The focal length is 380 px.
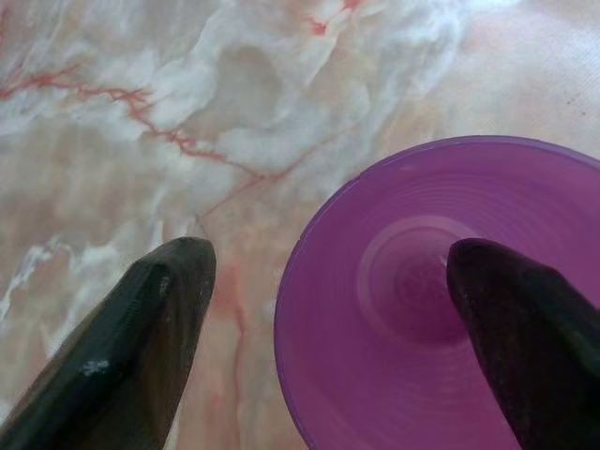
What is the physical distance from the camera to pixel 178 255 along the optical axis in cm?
8.1

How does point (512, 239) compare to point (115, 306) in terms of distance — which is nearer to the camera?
point (115, 306)

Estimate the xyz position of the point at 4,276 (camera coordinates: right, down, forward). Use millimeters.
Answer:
(-216, 36, 273)

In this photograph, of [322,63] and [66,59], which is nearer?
[322,63]

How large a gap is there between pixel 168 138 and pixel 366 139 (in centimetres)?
13.0

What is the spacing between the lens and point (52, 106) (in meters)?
0.310

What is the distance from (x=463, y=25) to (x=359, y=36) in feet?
0.170

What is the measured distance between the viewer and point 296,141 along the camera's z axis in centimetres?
20.1

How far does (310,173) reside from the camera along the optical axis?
7.54 inches

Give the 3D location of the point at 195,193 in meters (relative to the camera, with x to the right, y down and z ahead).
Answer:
(-0.063, -0.018, 0.219)

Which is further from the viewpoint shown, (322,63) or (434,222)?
(322,63)

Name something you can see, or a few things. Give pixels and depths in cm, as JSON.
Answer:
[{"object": "cup", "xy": [412, 309], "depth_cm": 13.0}]

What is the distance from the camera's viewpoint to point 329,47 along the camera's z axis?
0.685 ft

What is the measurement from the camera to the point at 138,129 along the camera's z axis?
256 millimetres

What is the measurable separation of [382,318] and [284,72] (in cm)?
15.2

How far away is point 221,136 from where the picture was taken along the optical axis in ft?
0.732

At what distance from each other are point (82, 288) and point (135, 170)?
81 mm

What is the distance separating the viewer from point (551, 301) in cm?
6.5
